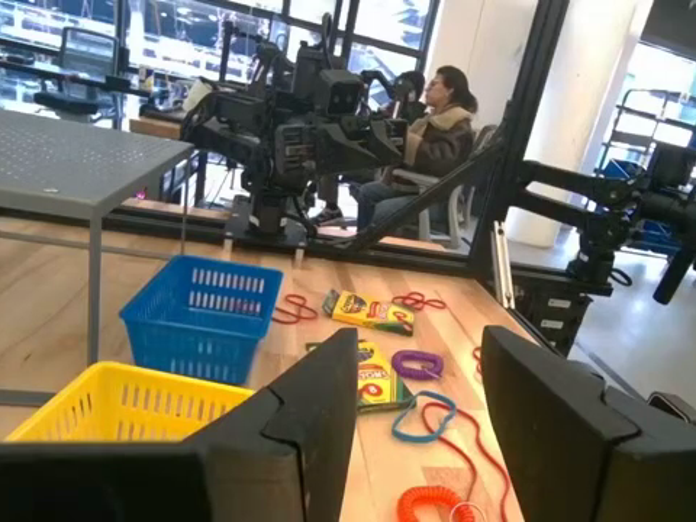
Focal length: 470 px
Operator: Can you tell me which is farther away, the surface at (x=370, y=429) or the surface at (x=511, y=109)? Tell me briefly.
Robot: The surface at (x=511, y=109).
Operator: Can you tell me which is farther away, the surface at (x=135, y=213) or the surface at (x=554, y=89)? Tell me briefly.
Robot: The surface at (x=554, y=89).
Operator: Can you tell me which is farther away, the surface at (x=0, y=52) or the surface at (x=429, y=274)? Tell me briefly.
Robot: The surface at (x=0, y=52).
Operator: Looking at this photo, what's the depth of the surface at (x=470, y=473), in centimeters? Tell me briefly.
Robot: Depth: 35.6 cm.
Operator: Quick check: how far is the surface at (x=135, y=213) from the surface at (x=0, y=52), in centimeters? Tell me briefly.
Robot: Just about 370.5 cm.
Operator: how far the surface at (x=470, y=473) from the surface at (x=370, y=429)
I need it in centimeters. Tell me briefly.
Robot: approx 8.6 cm
